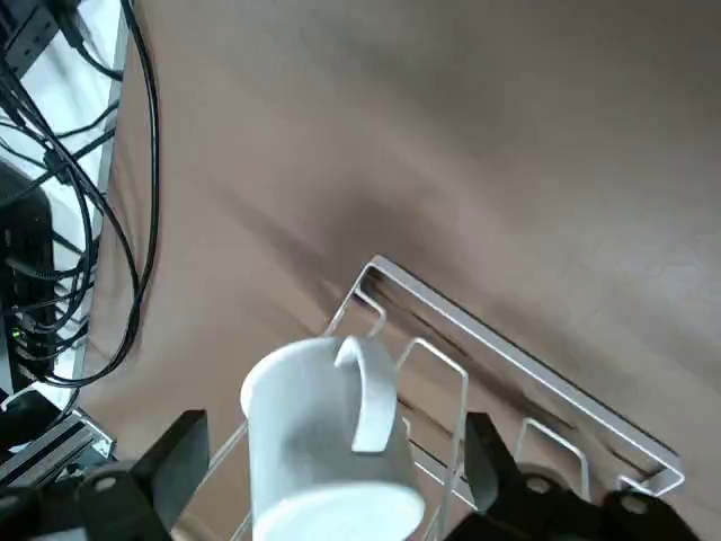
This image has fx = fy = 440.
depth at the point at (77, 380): 0.475m
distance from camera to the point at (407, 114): 0.238m
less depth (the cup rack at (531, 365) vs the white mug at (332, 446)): the white mug
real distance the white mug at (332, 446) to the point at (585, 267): 0.168m
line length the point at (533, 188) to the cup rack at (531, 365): 0.109m
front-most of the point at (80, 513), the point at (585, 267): the point at (80, 513)
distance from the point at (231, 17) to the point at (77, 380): 0.418m
